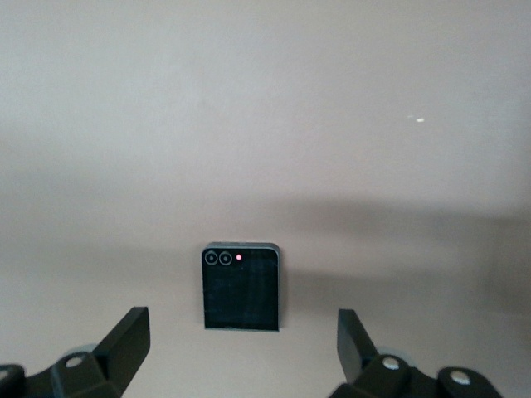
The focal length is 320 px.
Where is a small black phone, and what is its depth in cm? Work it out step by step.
Pixel: (241, 288)
Edges: (239, 329), (241, 243)
Size in the image = √((241 − 239)² + (329 − 243)²) = 86 px
True size ≈ 8.3 cm
Depth = focal length × true size ÷ size in the image = 320 × 8.3 ÷ 86 = 30.9 cm
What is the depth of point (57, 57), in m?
0.295
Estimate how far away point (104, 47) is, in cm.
28.9
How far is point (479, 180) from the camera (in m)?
0.275
